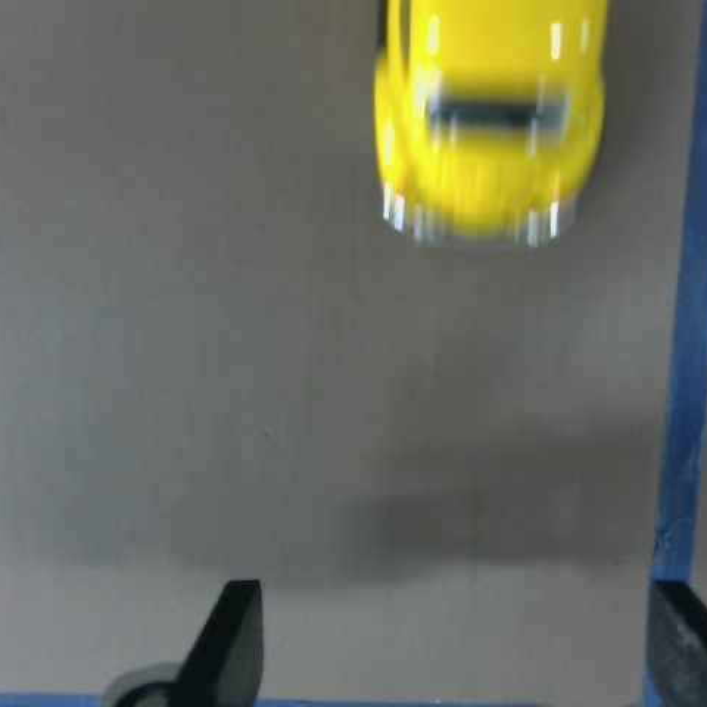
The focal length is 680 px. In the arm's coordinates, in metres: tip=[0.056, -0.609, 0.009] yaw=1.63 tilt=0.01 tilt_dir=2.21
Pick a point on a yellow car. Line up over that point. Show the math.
Yellow car: pixel (491, 84)
Where the gripper would land: (447, 574)
Error right in the image ≈ 0.007 m
Error up in the image ≈ 0.112 m
Image right, in the arm's axes = (cos(yaw), sin(yaw)) = (cos(1.63), sin(1.63)) = (-0.059, 0.998)
Image up, in the arm's axes = (-sin(yaw), cos(yaw)) = (-0.998, -0.059)
Move = error right · image right + error up · image up = 0.007 · (-0.059, 0.998) + 0.112 · (-0.998, -0.059) = (-0.112, 0.000) m
Goal = tip + move = (0.056, -0.609) + (-0.112, 0.000) = (-0.056, -0.609) m
Length of the move = √((-0.112)² + 0.000²) = 0.112 m
Lined up before moving (within 0.02 m)? 0.112 ≥ 0.02, so no
